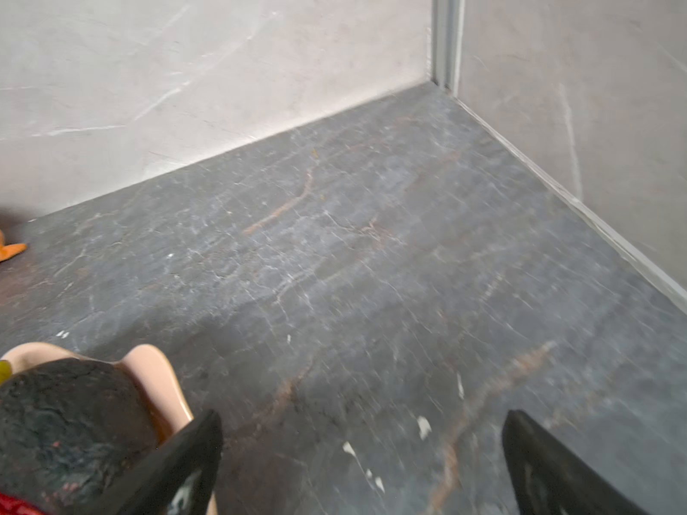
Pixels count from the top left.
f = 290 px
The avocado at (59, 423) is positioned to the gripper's left.
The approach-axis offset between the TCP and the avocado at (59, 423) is 0.8 in.
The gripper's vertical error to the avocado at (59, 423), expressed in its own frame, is 1.3 in down.
